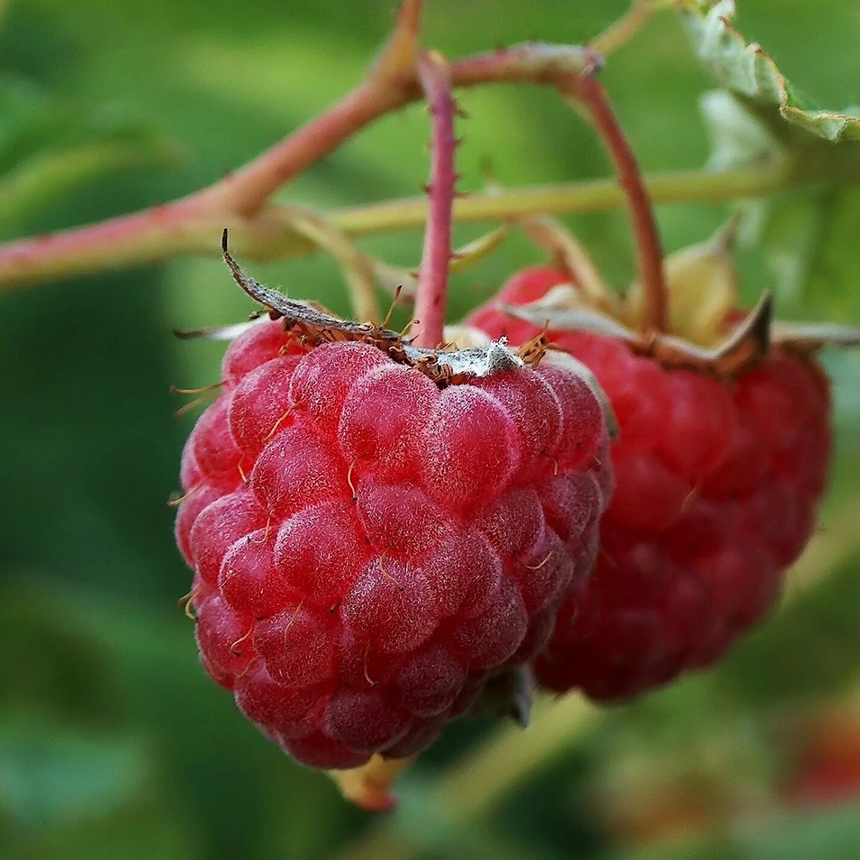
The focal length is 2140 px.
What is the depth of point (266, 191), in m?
0.108
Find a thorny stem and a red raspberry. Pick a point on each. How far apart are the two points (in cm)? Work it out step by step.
Thorny stem: at (438, 203), depth: about 9.5 cm
Red raspberry: at (381, 536), depth: about 8.9 cm
Gap across the image: about 1.5 cm
Depth gap = 9.5 - 8.9 = 0.6 cm
Distance = sqrt(gap across the image^2 + depth gap^2) = sqrt(1.5^2 + 0.6^2) = 1.6 cm
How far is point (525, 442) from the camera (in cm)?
9.1
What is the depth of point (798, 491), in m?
0.110
